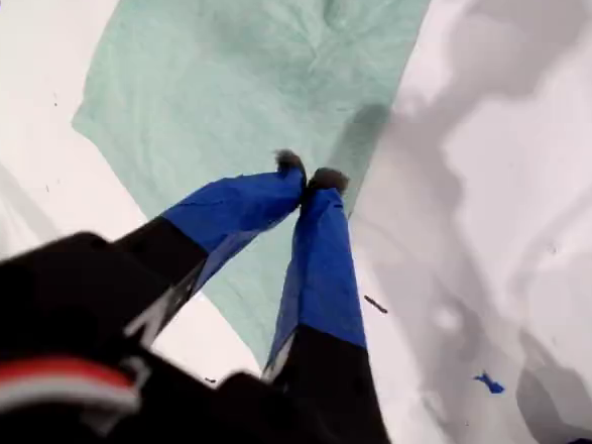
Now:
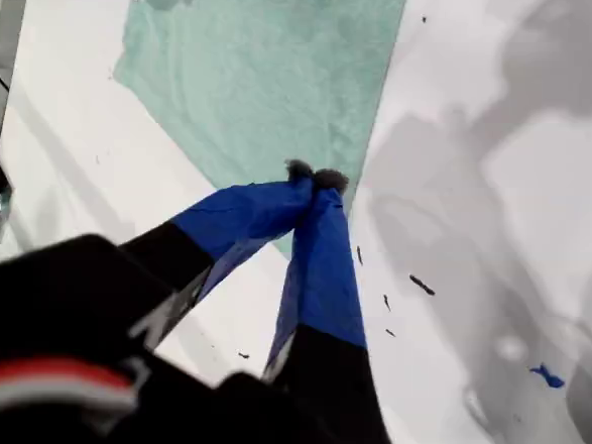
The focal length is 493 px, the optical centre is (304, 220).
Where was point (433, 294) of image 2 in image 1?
[386, 312]
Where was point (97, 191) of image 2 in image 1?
[49, 220]
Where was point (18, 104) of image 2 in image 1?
out of view
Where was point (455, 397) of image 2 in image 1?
[410, 402]
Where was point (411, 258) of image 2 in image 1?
[364, 276]
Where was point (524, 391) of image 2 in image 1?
[471, 392]
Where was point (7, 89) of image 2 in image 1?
out of view
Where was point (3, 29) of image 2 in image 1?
out of view
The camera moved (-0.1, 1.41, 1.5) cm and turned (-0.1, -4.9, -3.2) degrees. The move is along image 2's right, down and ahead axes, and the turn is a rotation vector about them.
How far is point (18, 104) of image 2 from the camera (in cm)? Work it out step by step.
Same point in image 1: out of view, so can't triangulate
Depth by eye: about 53.5 cm
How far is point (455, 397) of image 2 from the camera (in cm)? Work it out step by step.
Same point in image 1: (410, 402)
Lens distortion: small
Corrected for the turn = (410, 402) rotated by (0.1, 4.9, 3.2) degrees = (444, 412)
Shift in y = 412 - 397 = 15 px
Pixels from centre = 412 - 220 = 192 px
Depth = (focal length * move down - pixels from centre * move ahead) / shift = (493 * 1.41 - 192 * 1.5) / 15 = (695.13 - 288) / 15 = 407.13 / 15 = 27.1 cm
